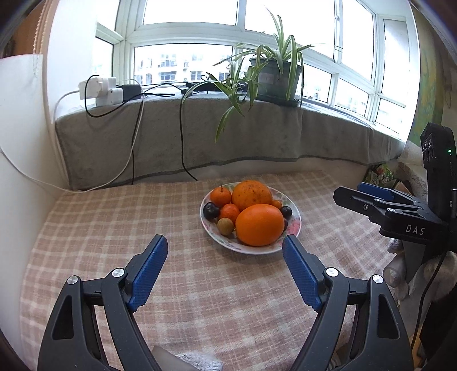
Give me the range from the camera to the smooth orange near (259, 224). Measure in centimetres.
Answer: The depth is 24.3 centimetres.
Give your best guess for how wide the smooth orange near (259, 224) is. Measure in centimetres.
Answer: It's about 7.3 centimetres across.
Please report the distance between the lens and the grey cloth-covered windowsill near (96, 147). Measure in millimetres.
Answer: It's about 330 millimetres away.
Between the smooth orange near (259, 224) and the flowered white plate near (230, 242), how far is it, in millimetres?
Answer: I'd say 52 millimetres.
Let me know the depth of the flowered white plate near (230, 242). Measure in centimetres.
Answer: About 25.7 centimetres from the camera.
